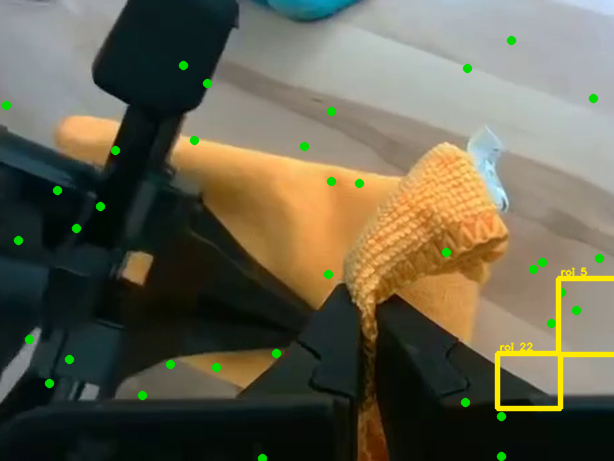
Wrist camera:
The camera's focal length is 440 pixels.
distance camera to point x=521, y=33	19.1 cm.
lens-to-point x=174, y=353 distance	15.9 cm.
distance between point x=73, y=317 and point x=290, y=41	17.6 cm.
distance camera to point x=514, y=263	16.3 cm.
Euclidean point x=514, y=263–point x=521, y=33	10.6 cm.
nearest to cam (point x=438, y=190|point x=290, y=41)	Point x=438, y=190.
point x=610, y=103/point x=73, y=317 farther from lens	Point x=610, y=103.
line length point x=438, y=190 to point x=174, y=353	11.0 cm.
